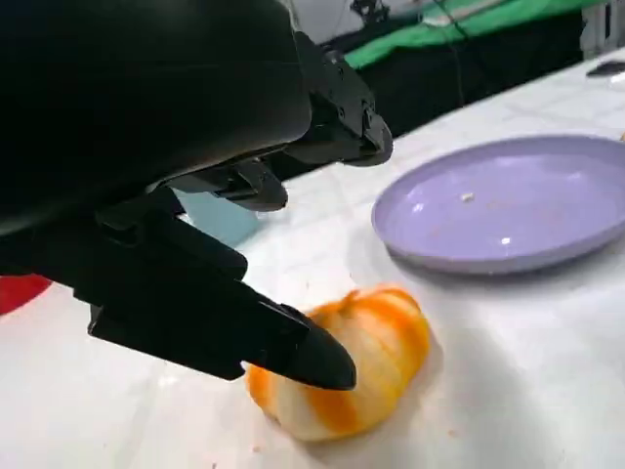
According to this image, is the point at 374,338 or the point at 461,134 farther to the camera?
the point at 461,134

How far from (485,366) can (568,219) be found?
14.0 centimetres

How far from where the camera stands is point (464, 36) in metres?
0.787

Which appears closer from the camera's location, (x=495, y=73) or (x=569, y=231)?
(x=569, y=231)

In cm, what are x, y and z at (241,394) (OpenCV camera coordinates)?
(-4.8, 10.0, 24.2)

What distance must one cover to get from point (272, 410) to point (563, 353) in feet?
0.483

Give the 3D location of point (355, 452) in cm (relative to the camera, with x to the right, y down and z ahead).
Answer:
(1.8, 10.4, 18.3)

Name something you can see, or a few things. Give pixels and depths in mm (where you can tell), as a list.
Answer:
- bread (361,362)
- plate (508,209): 309 mm

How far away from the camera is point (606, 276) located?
0.221 meters

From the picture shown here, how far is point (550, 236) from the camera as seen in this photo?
263 millimetres

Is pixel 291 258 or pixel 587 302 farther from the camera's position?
pixel 291 258

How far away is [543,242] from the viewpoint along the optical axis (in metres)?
0.261

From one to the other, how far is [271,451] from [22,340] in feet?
1.247

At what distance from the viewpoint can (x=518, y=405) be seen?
175mm

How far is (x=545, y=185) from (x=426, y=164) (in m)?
0.108

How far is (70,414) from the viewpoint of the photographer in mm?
282

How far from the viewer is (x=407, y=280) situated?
0.924ft

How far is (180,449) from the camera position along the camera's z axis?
0.220 metres
